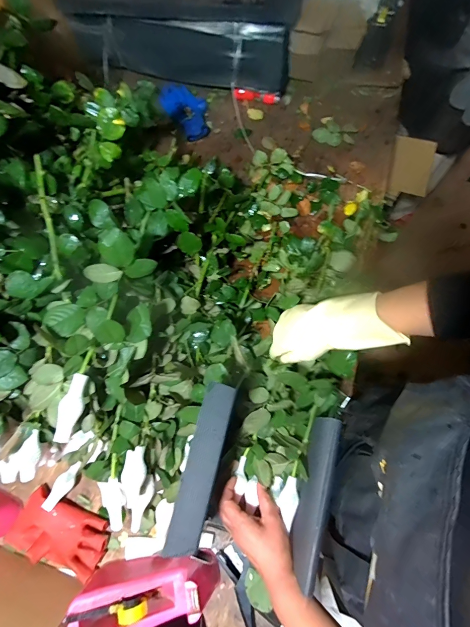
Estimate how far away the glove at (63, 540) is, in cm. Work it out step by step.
Edges: (20, 510), (102, 559)
Actual span ≈ 16.1 cm
Span in the image = √((102 − 20)² + (559 − 510)²) = 96 px
Focal length ≈ 320 px
Distance from the camera = focal length × actual span / span in the image = 320 × 16.1 / 96 = 53.7 cm
